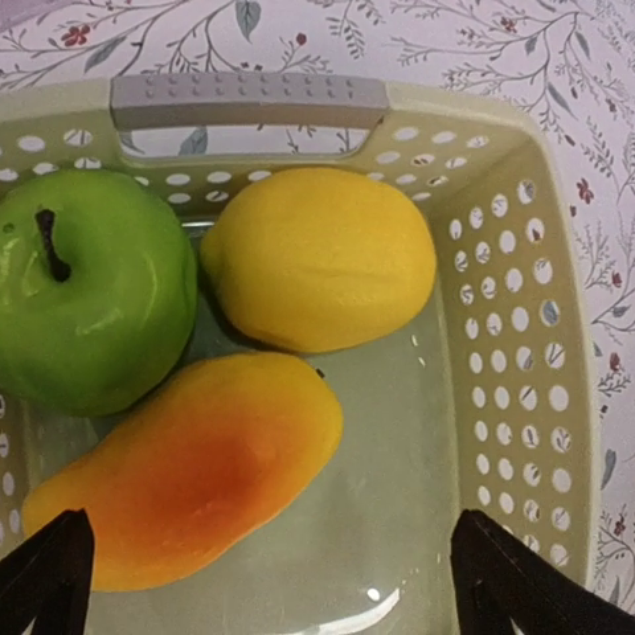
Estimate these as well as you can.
What move in the plane at right angles to the fingers makes the tool tip face the yellow lemon at [320, 257] head-on? In centimetres, please. Format: JSON Use signs: + is right and up.
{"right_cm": 1.5, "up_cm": 4.3}
Does the direction the gripper faces take it within 5 cm of the green apple at [80, 274]? Format: JSON
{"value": false}
quick check: the orange-yellow fruit at [214, 455] left or right of the tool tip
Format: JSON
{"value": "left"}
Sideways distance, fingertips to the basket at [488, 429]? In centimetres, please. Format: JSON Use signs: + is right.
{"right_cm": 9.1}
How much more must the gripper move forward for its fingers to be level with the green apple at [80, 274]? In centimetres, please. Format: JSON
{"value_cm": 4.5}
